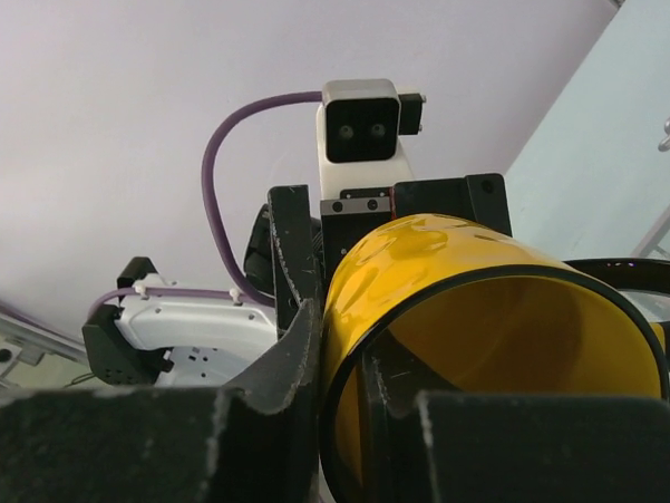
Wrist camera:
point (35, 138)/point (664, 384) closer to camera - point (664, 384)
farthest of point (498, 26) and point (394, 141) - point (498, 26)
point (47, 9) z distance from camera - 64.4 centimetres
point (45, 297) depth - 78.5 centimetres
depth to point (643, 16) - 60.1 centimetres
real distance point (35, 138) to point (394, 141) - 68.4 centimetres
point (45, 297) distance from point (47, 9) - 46.6 centimetres
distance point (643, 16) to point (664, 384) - 71.2 centimetres
